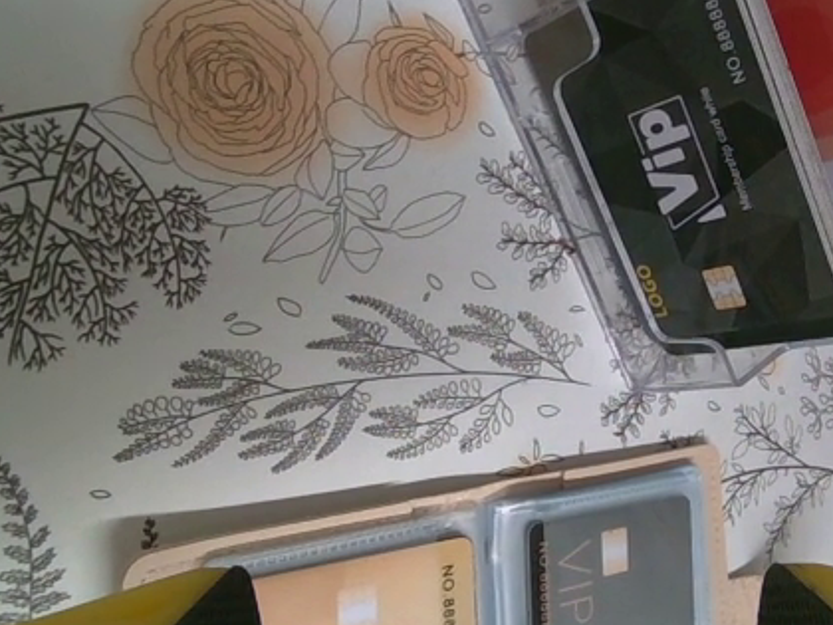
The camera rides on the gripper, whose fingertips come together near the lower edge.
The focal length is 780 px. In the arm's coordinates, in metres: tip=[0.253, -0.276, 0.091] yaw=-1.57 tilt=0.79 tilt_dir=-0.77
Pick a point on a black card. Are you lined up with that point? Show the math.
Black card: at (611, 574)
Where the gripper would land if lowered straight down: (291, 518)
Gap right in the image ~ 0.079 m
Gap up in the image ~ -0.021 m
Image right, in the arm's axes = (cos(yaw), sin(yaw)) = (cos(-1.57), sin(-1.57)) = (0.001, -1.000)
Image up, in the arm's axes = (-sin(yaw), cos(yaw)) = (1.000, 0.001)
Move = gap right * image right + gap up * image up = 0.079 * (0.001, -1.000) + (-0.021) * (1.000, 0.001) = (-0.021, -0.079) m
Goal = tip + move = (0.253, -0.276) + (-0.021, -0.079) = (0.232, -0.355) m
Length of the move = sqrt((-0.021)**2 + (-0.079)**2) = 0.082 m
Lined up (within 0.02 m)? 0.082 >= 0.02, so no
